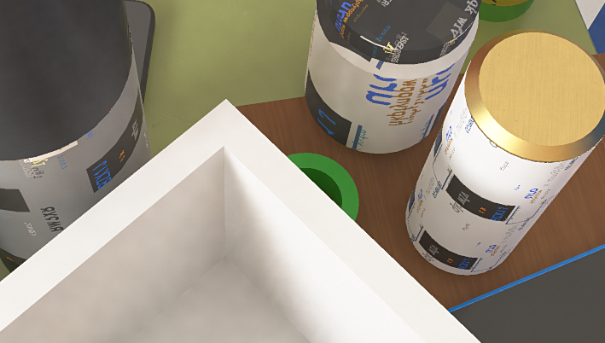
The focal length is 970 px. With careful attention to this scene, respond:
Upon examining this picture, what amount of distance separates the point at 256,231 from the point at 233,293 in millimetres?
68

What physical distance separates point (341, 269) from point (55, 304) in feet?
0.32

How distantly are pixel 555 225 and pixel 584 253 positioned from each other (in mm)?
20

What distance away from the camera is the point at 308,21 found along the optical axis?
0.50 m

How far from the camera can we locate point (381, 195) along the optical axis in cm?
46.3

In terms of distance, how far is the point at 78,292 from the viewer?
33.2cm

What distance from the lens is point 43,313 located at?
322 mm

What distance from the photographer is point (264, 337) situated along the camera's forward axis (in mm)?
429

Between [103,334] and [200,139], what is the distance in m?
0.10

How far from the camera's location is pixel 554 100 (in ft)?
1.10

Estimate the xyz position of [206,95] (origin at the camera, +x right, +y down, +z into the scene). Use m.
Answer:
(-0.048, -0.038, 0.479)

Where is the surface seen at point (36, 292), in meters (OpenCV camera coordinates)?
(-0.085, 0.039, 0.311)

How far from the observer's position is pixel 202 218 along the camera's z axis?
1.237ft

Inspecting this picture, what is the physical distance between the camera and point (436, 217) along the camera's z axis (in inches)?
16.07

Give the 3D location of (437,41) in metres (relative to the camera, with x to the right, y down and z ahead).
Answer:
(0.053, -0.052, 0.385)

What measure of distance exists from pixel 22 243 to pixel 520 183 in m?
0.19

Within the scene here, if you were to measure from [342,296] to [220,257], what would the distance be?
4.09 inches

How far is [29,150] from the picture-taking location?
0.29 metres
